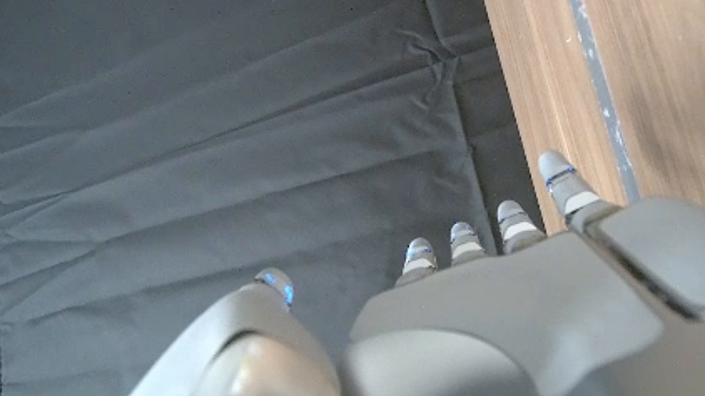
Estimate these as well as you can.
Of the spot at 341,274 and the spot at 116,346, the one with the larger depth is the spot at 116,346.
Measured from the camera, the dark curtain @ 201,109 is 584 mm away.
Measured from the camera, the spot at 253,229 is 546 mm away.
The estimated distance from the spot at 40,47 to the dark curtain @ 201,109 is 313 mm.
